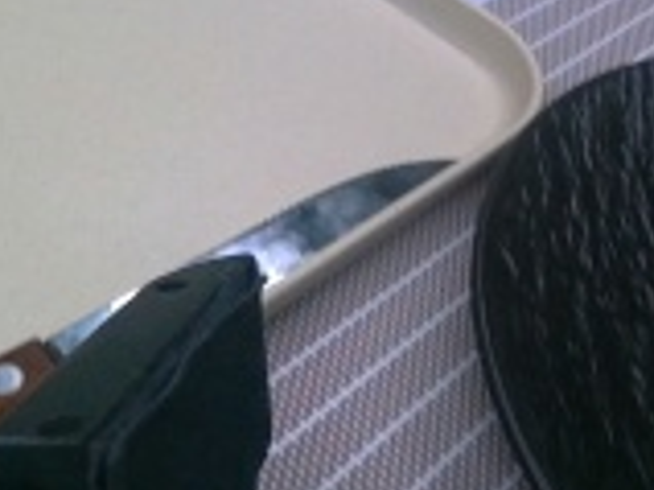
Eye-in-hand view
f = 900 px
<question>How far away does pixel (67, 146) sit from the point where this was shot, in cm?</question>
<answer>About 23 centimeters.</answer>
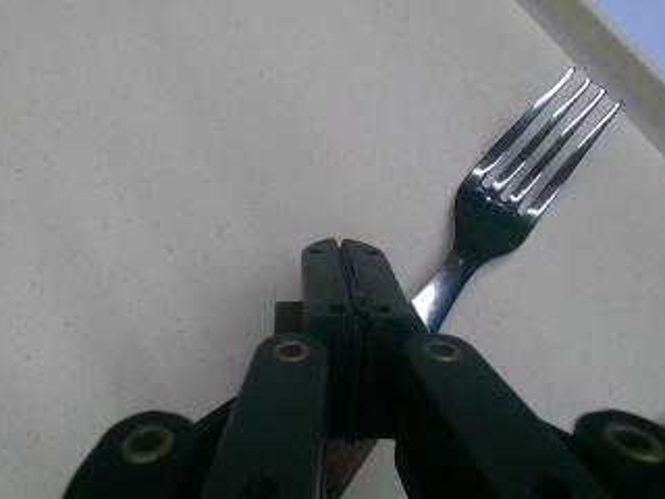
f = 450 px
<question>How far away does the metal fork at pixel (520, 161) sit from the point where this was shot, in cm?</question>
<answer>About 15 centimeters.</answer>
